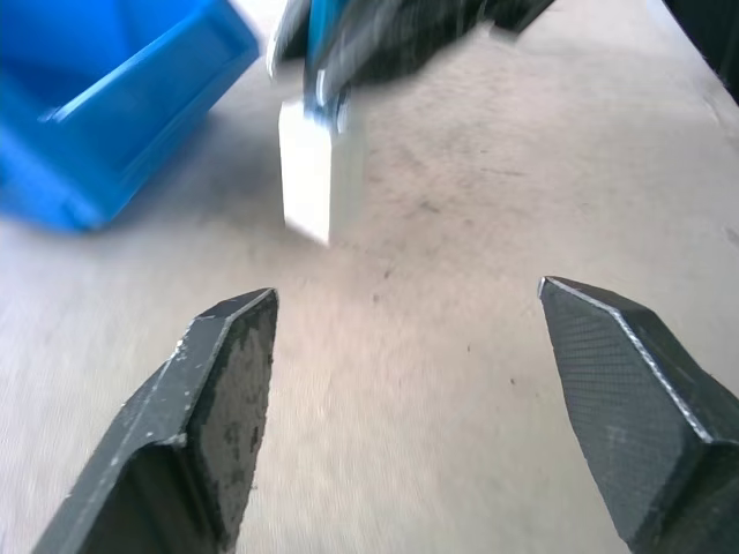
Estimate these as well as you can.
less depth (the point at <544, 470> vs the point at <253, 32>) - the point at <544, 470>
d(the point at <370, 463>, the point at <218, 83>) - 14.3 centimeters
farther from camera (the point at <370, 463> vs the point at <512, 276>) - the point at <512, 276>
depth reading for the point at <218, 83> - 17.0 centimeters
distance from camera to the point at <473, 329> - 14.7 centimeters
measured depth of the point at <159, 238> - 15.8 centimeters
